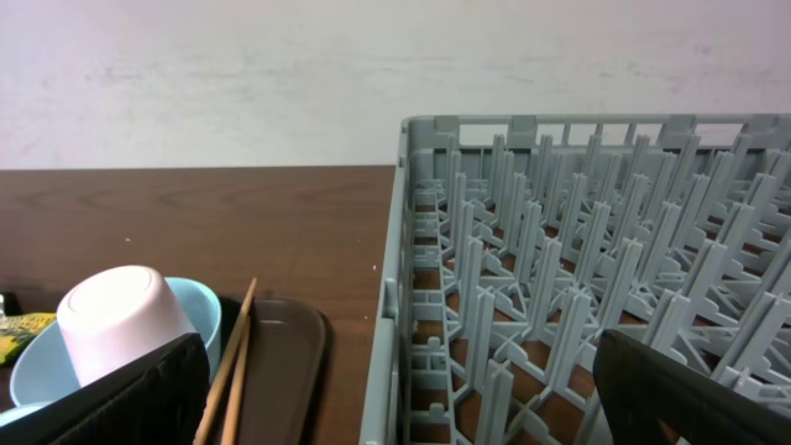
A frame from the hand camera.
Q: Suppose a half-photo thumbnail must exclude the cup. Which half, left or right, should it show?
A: right
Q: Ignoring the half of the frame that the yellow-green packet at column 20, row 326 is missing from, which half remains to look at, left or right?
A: left
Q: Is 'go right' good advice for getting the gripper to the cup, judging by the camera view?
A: no
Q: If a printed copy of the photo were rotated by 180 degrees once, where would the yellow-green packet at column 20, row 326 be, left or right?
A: right
